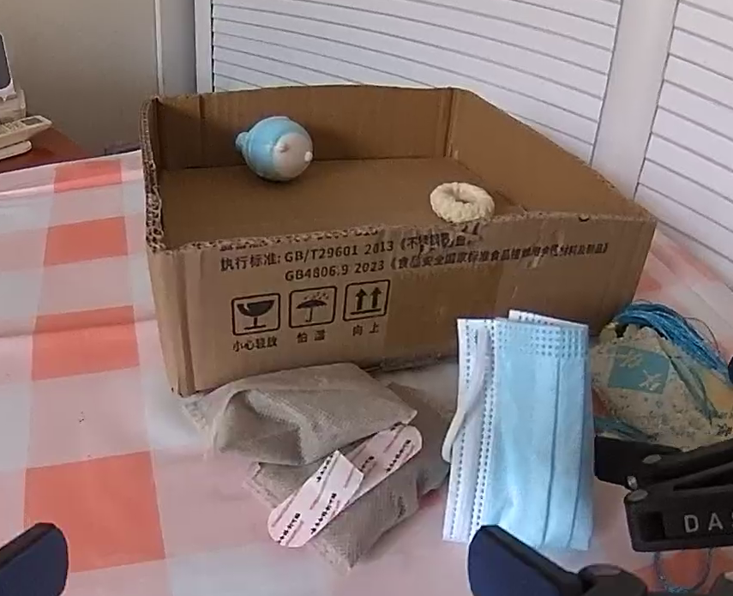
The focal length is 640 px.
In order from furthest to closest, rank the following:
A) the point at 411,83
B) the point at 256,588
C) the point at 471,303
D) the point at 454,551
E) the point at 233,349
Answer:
the point at 411,83 > the point at 471,303 > the point at 233,349 > the point at 454,551 > the point at 256,588

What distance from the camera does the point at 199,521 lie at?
0.229m

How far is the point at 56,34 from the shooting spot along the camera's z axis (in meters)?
0.873

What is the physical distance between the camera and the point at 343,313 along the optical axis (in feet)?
0.927

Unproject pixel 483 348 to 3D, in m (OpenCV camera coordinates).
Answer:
(0.041, 0.017, 0.221)

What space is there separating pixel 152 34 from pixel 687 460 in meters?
1.058

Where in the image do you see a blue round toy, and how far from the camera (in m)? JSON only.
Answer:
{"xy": [274, 148], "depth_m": 0.429}

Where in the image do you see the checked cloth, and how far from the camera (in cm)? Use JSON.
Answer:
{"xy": [1, 353], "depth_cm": 29.1}

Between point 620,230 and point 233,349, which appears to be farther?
point 620,230

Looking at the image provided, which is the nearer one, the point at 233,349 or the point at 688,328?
the point at 233,349

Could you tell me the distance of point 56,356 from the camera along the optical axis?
11.66 inches

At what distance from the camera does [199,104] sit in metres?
0.447

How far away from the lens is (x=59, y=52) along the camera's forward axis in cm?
89.3

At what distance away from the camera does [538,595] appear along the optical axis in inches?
4.09

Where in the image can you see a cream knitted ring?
(462, 202)

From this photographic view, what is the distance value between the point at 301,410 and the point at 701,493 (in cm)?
14.9

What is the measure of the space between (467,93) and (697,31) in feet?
0.712

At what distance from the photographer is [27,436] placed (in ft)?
0.823

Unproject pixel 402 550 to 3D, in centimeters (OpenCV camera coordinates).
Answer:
(1.5, 9.3, 22.8)

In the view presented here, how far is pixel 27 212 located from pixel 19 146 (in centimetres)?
31.1
